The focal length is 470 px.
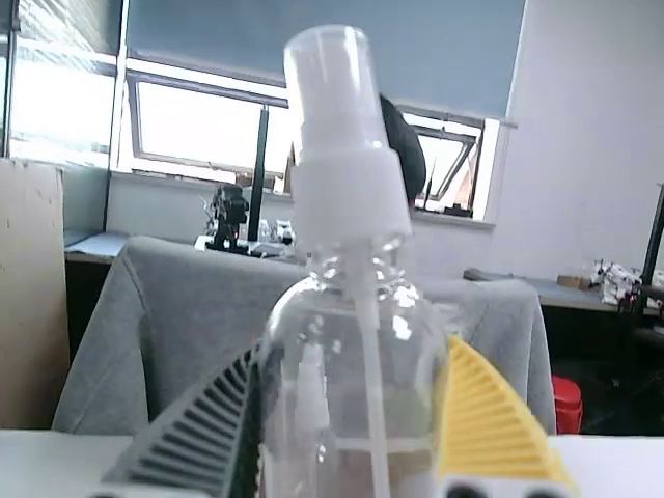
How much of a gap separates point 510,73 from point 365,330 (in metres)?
2.406

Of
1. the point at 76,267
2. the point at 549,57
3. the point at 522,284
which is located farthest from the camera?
the point at 549,57

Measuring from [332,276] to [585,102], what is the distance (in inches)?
107.17

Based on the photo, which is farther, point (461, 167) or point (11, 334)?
point (461, 167)

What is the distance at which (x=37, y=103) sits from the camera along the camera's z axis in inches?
46.23

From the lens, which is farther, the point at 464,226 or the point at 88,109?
the point at 464,226

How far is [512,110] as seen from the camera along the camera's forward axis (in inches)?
91.55

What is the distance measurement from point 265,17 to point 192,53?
0.316 meters

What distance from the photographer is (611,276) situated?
6.625 ft

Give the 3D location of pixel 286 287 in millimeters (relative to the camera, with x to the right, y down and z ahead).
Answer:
(-47, 37, 474)

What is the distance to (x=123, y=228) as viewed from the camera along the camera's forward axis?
198.3 cm

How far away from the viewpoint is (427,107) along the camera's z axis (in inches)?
84.47

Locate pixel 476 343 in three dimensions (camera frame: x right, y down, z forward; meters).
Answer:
(0.165, 0.106, 0.537)

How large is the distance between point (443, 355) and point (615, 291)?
217.2cm

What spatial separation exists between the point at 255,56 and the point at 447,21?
34.98 inches

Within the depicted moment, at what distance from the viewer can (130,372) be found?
46.9 cm

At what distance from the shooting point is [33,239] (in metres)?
1.138

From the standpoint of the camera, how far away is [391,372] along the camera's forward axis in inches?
4.75

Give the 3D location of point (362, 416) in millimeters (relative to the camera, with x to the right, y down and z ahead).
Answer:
(8, 42, 119)

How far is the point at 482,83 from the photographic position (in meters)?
2.188

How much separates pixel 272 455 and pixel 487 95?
234.1cm

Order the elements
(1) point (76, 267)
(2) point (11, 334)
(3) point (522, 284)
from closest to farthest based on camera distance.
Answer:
(3) point (522, 284) < (2) point (11, 334) < (1) point (76, 267)

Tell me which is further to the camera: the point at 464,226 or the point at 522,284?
the point at 464,226
